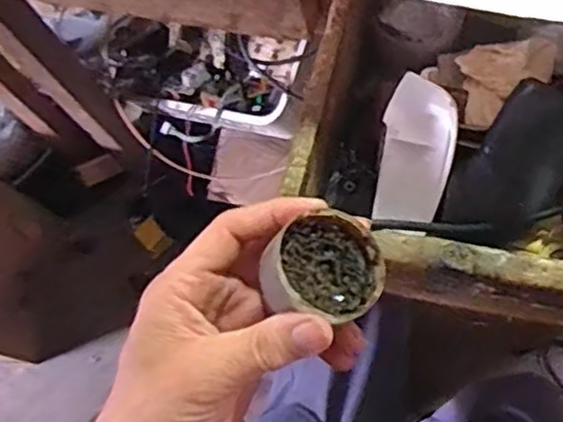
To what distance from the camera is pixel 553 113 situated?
446 mm

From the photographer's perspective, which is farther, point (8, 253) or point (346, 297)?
point (8, 253)

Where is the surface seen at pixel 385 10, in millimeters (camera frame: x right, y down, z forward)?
(80, -152, 494)

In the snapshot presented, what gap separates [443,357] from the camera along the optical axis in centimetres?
111.5

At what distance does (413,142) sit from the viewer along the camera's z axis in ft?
1.555

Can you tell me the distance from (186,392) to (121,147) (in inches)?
34.61

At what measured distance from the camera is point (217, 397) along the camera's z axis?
1.021 ft

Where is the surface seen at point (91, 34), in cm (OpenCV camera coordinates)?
(-27.4, -26.8, 106.5)

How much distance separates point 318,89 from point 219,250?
179mm

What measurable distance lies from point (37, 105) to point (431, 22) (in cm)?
82.2

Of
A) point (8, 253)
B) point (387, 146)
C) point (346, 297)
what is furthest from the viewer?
point (8, 253)

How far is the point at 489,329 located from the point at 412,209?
0.700m

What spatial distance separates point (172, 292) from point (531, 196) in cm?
26.6

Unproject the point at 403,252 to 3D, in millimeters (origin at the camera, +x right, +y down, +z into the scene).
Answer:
(78, 26, 411)

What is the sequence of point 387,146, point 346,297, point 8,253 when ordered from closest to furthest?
point 346,297 → point 387,146 → point 8,253

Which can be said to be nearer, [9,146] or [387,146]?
[387,146]

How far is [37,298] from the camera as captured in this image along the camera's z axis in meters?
1.181

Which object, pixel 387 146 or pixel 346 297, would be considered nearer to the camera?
pixel 346 297

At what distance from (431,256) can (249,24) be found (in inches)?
12.09

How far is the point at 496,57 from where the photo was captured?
48.4cm

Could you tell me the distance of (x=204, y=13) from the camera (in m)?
0.618

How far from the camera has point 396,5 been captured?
491 millimetres

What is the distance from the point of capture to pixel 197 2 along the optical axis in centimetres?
60.5
